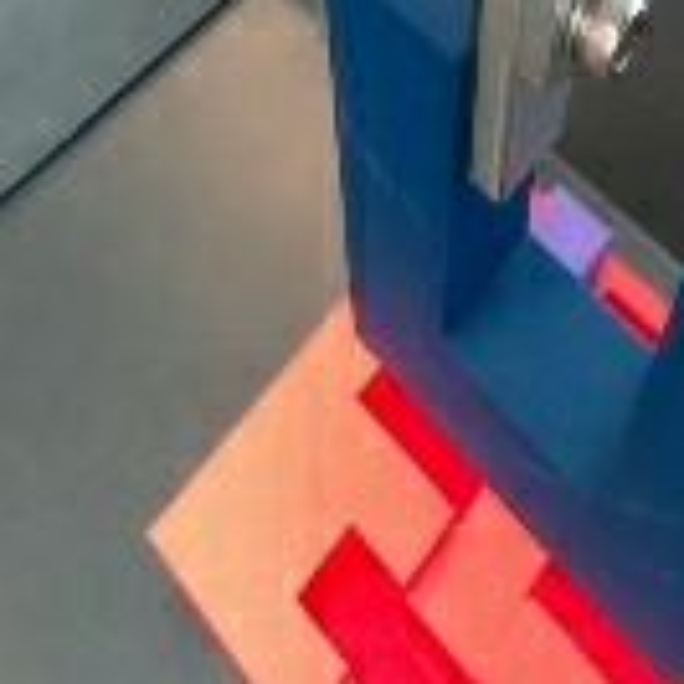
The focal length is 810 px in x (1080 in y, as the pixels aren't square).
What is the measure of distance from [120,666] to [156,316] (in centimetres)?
14.4

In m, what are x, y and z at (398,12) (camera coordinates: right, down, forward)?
(0.009, -0.040, 0.125)

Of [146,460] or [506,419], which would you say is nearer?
[506,419]

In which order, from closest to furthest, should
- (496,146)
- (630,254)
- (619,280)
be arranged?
(496,146)
(619,280)
(630,254)

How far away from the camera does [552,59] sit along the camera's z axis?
4.42 inches

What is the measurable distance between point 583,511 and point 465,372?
3.3cm

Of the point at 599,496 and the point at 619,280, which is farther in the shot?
the point at 619,280

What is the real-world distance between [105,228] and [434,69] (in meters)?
0.399

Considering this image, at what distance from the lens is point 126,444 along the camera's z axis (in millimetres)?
438

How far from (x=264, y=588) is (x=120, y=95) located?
294 mm

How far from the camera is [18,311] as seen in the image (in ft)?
1.555

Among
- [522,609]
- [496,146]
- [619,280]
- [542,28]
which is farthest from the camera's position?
[619,280]

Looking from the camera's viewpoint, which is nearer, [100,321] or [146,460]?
[146,460]

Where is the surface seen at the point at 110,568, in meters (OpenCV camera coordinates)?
(-0.114, 0.083, 0.414)

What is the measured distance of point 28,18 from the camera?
49.9cm

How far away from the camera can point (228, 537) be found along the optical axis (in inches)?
14.15

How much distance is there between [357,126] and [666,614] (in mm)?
99

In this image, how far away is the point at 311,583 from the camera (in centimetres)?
35.4

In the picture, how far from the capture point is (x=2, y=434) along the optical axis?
1.460 feet

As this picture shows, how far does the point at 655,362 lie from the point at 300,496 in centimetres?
25.4

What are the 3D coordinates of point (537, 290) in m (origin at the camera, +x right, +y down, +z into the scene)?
(0.044, -0.009, 0.180)

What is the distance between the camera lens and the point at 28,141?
50.5cm

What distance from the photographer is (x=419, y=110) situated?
135mm
